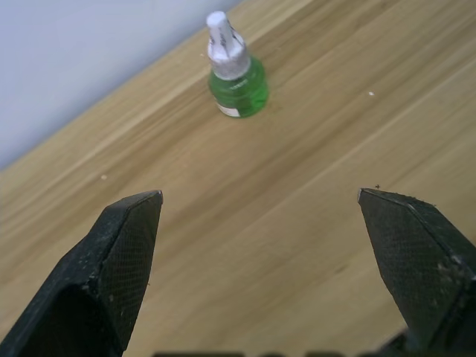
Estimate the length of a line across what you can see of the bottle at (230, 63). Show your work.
Real size: about 3.4 cm
Endpoints: (212, 67), (257, 59)
Apparent size = sqrt((257 - 212)^2 + (67 - 59)^2) = 46 px
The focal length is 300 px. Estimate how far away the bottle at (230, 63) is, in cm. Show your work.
Depth = focal length * real size / apparent size = 300 * 3.4 / 46 = 22.2 cm
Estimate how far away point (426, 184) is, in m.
0.19
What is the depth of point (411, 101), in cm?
21.5
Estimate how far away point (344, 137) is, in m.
0.22
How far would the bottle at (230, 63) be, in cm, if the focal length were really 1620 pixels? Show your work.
Depth = focal length * real size / apparent size = 1620 * 3.4 / 46 = 119.7 cm
